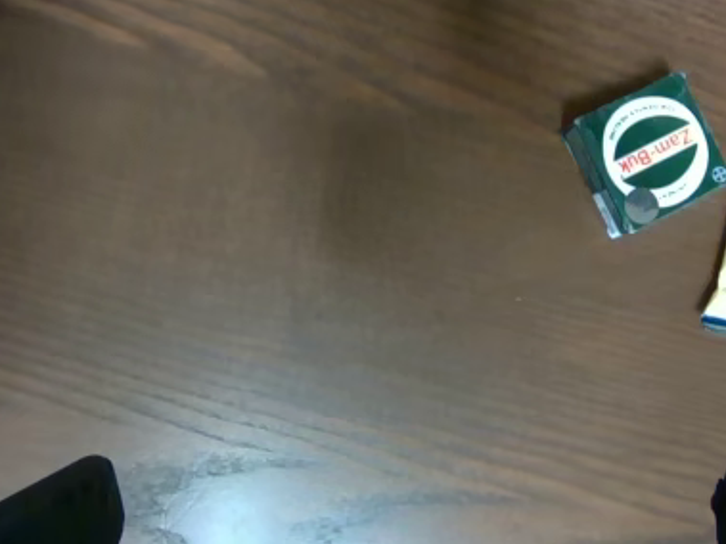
Query: Robot self-check: advance 98 mm in gripper direction; still short of the green pack located at (644, 148)? Return a boolean.
Result: true
Query: how much do we shift the wrist sideways to center the fingers on the green pack located at (644, 148)
Report lengths in mm. Roughly is fine. Positive means right.
Result: 114
